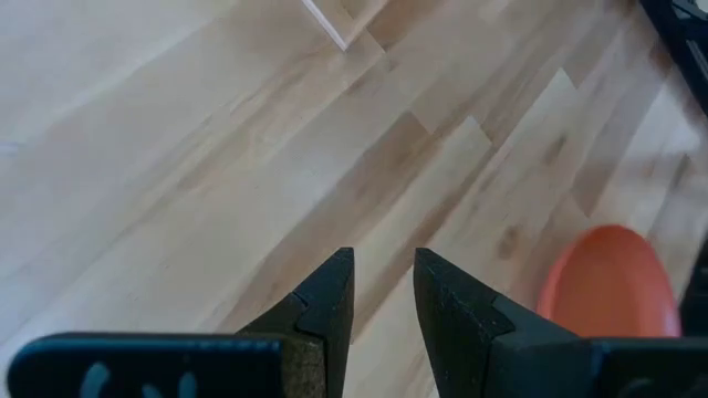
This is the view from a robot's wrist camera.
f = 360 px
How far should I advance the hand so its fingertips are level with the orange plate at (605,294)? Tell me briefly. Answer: 21.6cm along the approach axis.
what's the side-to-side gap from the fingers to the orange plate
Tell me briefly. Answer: Close to 24.6cm right.
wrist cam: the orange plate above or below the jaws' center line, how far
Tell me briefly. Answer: 15.9cm down relative to the gripper axis.
